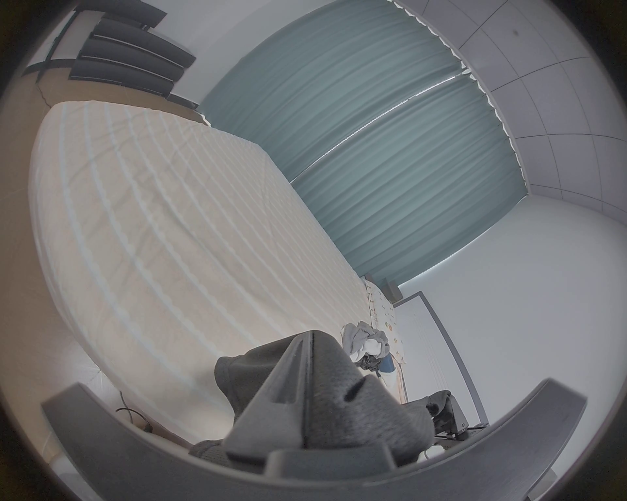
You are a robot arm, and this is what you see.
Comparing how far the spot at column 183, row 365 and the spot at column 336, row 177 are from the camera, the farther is the spot at column 336, row 177.
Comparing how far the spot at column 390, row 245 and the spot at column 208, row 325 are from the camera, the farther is the spot at column 390, row 245.
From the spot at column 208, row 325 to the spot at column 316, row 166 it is 5.5 feet.
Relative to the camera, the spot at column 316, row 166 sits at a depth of 5.2 feet.
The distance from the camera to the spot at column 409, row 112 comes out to 4.0 feet.
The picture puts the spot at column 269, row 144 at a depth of 5.2 feet.
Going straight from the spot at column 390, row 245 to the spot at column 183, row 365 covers 6.3 feet.
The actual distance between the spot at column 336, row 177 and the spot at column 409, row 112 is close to 3.3 feet.
